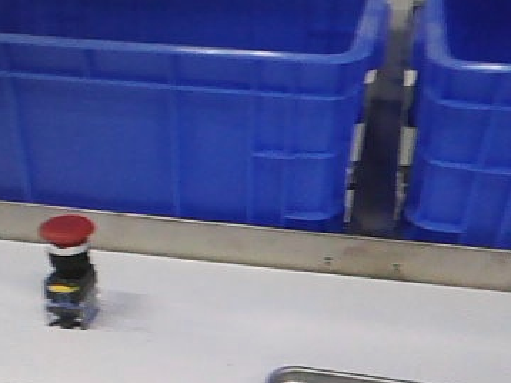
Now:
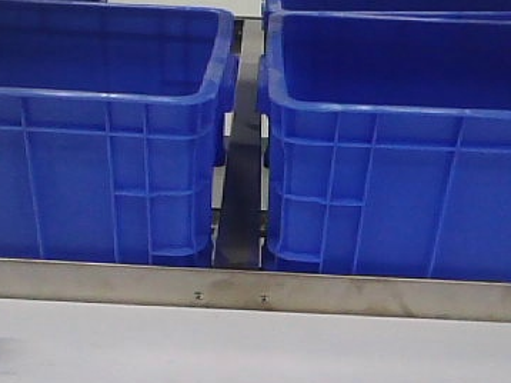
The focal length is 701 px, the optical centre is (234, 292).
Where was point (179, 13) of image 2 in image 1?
out of view
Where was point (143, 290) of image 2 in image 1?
[274, 252]
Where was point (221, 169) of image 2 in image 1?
[361, 126]
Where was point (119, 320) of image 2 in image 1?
[249, 281]
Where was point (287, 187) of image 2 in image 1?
[434, 153]
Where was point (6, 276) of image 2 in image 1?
[144, 231]
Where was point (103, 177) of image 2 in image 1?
[242, 137]
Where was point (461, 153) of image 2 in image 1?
out of view
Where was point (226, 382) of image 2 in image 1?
[354, 353]
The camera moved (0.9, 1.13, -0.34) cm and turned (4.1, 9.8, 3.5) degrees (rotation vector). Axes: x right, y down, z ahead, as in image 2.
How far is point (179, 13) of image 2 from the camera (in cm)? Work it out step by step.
Same point in image 1: out of view, so can't triangulate
Depth by eye ≈ 77.7 cm
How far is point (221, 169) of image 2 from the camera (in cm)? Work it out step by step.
Same point in image 1: (361, 126)
Lens distortion: small
Without the rotation = (361, 126) rotated by (-4.1, -9.8, -3.5) degrees = (230, 177)
Parallax in x = 230 - 221 = 9 px, too small to triangulate
Depth by eye ≈ 79.6 cm
